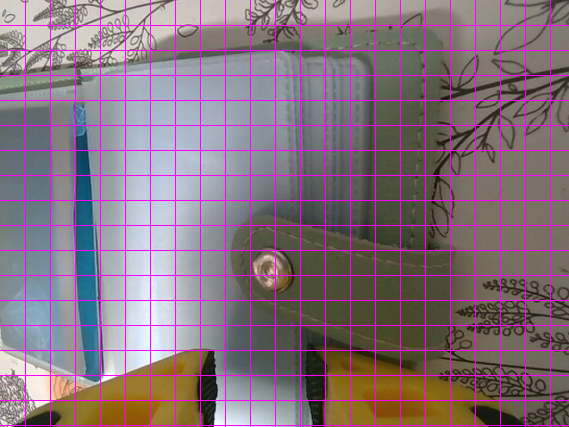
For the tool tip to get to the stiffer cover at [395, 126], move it 26 mm to the right, 55 mm up and 7 mm forward.
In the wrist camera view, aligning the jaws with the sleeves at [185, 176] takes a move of 18 mm to the left and 40 mm up.
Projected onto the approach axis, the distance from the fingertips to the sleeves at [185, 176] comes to 20 mm.
